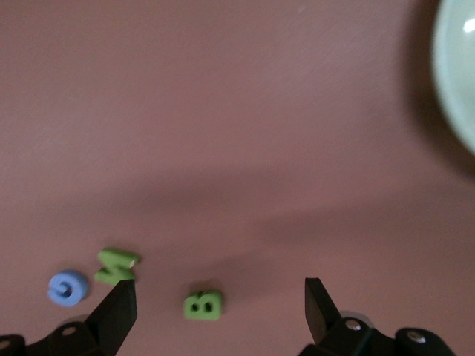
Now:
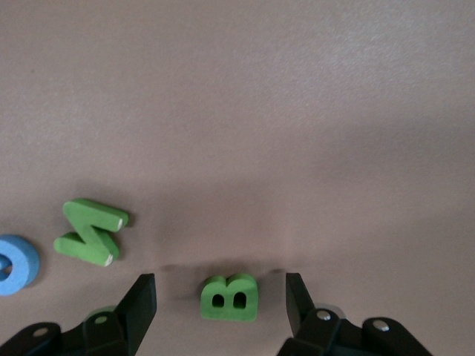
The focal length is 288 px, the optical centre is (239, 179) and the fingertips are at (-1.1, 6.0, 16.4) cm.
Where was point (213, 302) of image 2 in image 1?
[191, 309]
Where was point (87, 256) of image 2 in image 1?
[114, 283]
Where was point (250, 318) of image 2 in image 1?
[216, 317]
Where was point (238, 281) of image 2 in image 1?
[207, 295]
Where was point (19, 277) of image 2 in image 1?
[76, 295]
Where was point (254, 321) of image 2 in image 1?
[219, 319]
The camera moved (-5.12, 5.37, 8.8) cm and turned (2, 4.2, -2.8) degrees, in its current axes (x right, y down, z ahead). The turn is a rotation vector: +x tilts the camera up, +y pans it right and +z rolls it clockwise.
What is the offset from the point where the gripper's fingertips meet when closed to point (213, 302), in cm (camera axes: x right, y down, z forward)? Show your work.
Same point in image 1: (191, 309)
Lens distortion: small
Corrected for the turn = (191, 309) rotated by (-2, -4.2, 2.8) degrees = (161, 320)
Parallax in x = 161 - 213 = -52 px
Pixels from centre = 161 - 239 = -78 px
Depth = (focal length * move right - pixels from centre * move ahead) / parallax = (288 * (-5.12) - (-78) * 8.8) / (-52) = (-1474.56 - (-686.4)) / (-52) = -788.16 / (-52) = 15.2 cm
Right of the camera = (x - centre x) * depth / focal length = (213 - 239) * 15.2 / 288 = -1.4 cm
Down from the camera = (y - centre y) * depth / focal length = (302 - 179) * 15.2 / 288 = 6.5 cm
Offset = (right, down, depth) - fingertips = (-1.4, 6.5, 15.2) - (-1.1, 6.0, 16.4) = (-0.3, 0.5, -1.2) cm
Would closing now pinch that exact spot? yes
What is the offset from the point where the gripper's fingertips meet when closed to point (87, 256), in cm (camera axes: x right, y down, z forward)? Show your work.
Same point in image 1: (114, 283)
Lens distortion: small
Corrected for the turn = (114, 283) rotated by (-2, -4.2, 2.8) degrees = (81, 291)
Parallax in y = 291 - 256 = 35 px
Pixels from centre = 291 - 179 = 112 px
Depth = (focal length * move down - pixels from centre * move ahead) / parallax = (288 * 5.37 - 112 * 8.8) / 35 = (1546.56 - 985.6) / 35 = 560.96 / 35 = 16.0 cm
Right of the camera = (x - centre x) * depth / focal length = (87 - 239) * 16.0 / 288 = -8.4 cm
Down from the camera = (y - centre y) * depth / focal length = (256 - 179) * 16.0 / 288 = 4.3 cm
Offset = (right, down, depth) - fingertips = (-8.4, 4.3, 16.0) - (-1.1, 6.0, 16.4) = (-7.3, -1.7, -0.4) cm
Would closing now pinch that exact spot? no
